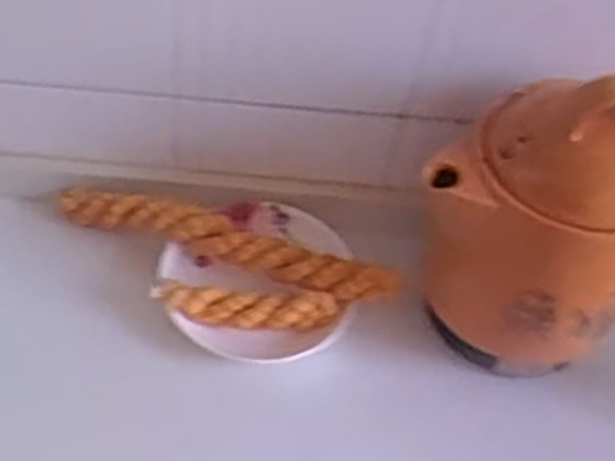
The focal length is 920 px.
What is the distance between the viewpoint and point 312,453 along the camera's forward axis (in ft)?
2.57

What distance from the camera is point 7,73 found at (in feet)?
2.60

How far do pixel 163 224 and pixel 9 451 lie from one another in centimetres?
24.5

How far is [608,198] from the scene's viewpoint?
69.5 cm

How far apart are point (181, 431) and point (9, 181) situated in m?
0.30

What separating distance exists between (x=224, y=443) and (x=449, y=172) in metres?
0.30

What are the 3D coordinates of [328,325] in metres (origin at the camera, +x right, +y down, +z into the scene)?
(0.017, 0.082, 0.792)

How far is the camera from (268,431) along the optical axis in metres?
0.79

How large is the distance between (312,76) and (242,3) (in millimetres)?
94

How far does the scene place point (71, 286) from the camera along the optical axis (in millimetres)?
815

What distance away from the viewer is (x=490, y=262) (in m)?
0.73

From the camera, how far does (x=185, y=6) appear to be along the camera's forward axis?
752mm

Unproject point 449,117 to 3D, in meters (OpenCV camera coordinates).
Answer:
(0.129, -0.104, 0.897)

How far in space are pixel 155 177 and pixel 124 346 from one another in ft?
0.57

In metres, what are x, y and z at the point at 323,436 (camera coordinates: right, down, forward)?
(0.014, 0.177, 0.784)

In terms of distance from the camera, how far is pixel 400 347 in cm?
78.9

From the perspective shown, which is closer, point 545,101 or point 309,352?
point 545,101

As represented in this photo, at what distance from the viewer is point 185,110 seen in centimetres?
84.9

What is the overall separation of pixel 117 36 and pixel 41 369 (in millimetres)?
295
